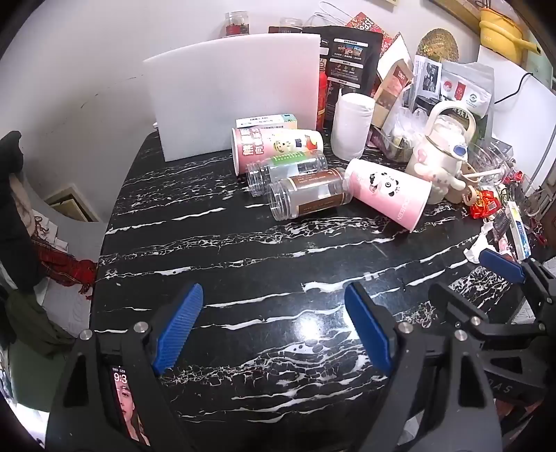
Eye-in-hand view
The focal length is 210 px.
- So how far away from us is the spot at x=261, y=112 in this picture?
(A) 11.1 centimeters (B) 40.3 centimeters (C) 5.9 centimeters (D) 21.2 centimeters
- (B)
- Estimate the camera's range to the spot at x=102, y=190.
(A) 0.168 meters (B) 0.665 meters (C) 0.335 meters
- (B)
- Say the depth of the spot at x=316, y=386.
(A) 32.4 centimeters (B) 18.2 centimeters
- (B)
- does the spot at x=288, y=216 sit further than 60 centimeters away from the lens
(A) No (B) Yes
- (A)
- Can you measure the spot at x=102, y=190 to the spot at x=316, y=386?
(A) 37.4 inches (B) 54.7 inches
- (A)
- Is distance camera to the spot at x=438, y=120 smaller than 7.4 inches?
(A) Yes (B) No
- (B)
